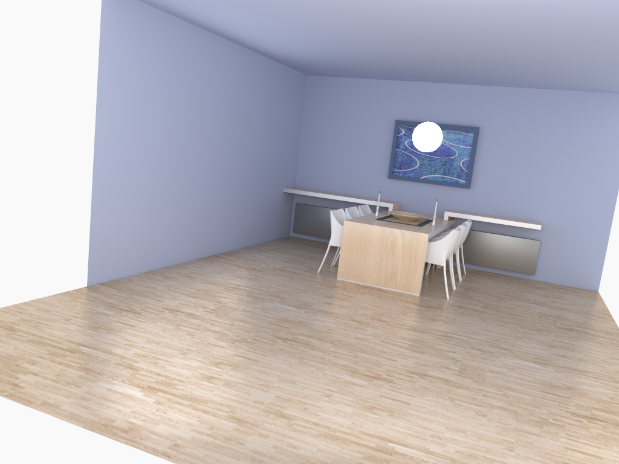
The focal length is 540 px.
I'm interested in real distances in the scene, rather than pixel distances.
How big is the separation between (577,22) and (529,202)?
3.91m

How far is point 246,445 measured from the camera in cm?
269

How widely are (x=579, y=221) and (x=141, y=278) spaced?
5884mm

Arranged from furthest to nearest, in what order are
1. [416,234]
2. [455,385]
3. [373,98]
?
[373,98] → [416,234] → [455,385]

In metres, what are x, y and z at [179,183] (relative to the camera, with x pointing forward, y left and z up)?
(6.10, 1.48, 0.55)

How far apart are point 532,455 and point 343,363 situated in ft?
4.59

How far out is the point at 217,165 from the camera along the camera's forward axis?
6763 mm

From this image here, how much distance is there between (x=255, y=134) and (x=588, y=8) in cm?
464

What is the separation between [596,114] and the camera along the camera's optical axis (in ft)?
23.9

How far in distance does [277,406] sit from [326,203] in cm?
600

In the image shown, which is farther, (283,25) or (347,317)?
(283,25)

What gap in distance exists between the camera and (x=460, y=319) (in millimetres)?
5329

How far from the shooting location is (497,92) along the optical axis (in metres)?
7.74

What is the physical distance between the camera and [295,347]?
4.09 m

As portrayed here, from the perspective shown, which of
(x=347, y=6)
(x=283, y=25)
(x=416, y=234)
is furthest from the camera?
(x=416, y=234)

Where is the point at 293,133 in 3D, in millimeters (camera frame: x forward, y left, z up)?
(8694, 260, 1603)

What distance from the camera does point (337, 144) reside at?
8748mm

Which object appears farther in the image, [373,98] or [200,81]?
[373,98]

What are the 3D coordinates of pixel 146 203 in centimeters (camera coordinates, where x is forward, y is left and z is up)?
(563, 171, 30)

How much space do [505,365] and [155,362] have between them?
2.65 meters

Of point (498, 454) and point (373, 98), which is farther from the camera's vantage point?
point (373, 98)

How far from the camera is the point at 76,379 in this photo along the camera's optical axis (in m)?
3.19

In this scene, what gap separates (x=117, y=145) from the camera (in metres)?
5.10
